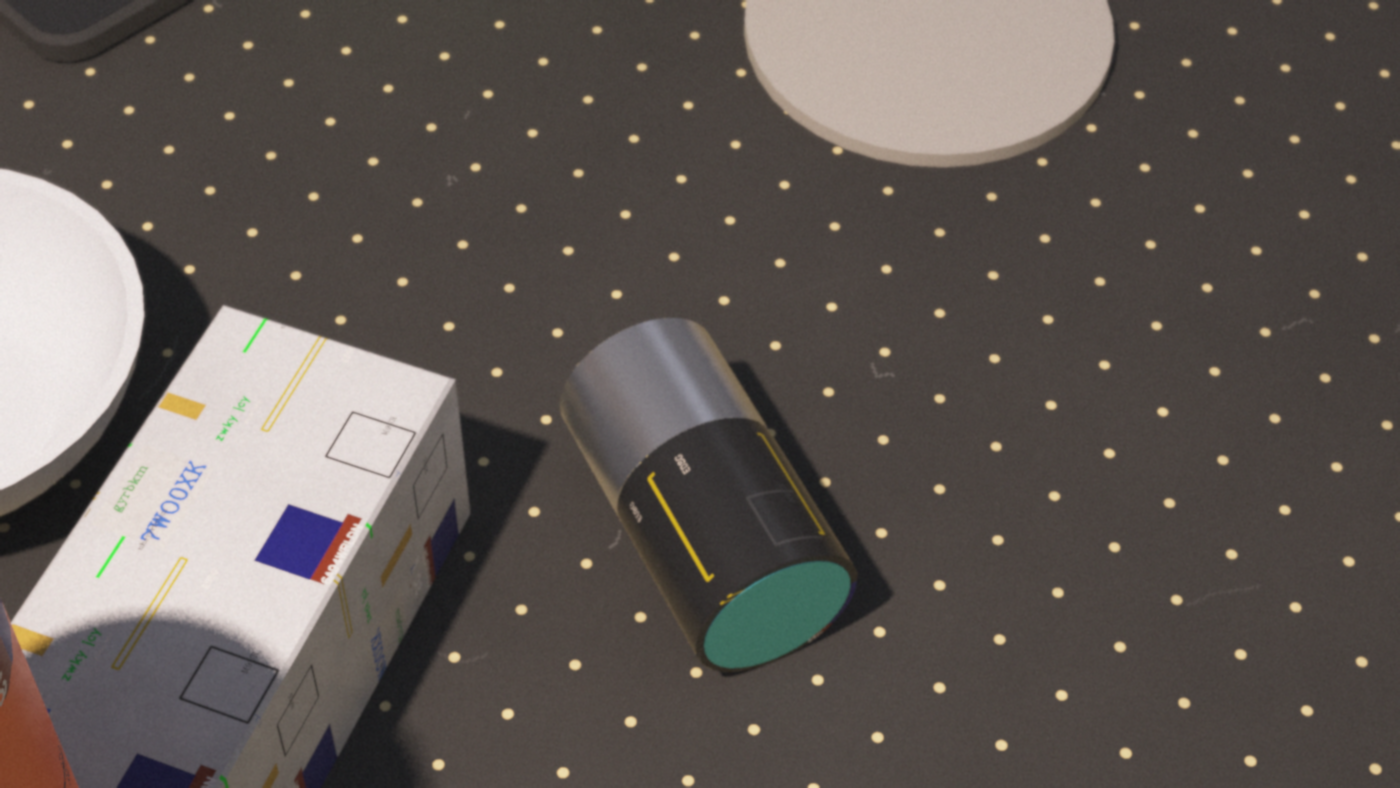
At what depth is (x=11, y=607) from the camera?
1.444 ft

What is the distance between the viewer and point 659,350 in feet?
1.438

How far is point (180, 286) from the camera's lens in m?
0.489

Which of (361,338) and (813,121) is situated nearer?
(361,338)

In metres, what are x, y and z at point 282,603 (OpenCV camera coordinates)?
(-0.070, 0.035, 0.390)

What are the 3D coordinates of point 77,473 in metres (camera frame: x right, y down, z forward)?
(-0.123, 0.016, 0.459)

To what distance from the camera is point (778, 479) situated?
42.4cm

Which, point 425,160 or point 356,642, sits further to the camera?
point 425,160

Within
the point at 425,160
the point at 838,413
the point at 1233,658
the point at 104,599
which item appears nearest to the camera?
the point at 104,599

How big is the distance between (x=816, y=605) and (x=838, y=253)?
0.100m

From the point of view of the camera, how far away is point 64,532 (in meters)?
0.451

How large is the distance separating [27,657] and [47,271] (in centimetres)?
11.4

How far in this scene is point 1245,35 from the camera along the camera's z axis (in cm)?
54.1

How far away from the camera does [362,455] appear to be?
409 millimetres

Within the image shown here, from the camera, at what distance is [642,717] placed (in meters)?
0.428

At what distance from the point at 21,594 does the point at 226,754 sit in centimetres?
9.0

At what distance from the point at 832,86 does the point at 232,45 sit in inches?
5.43
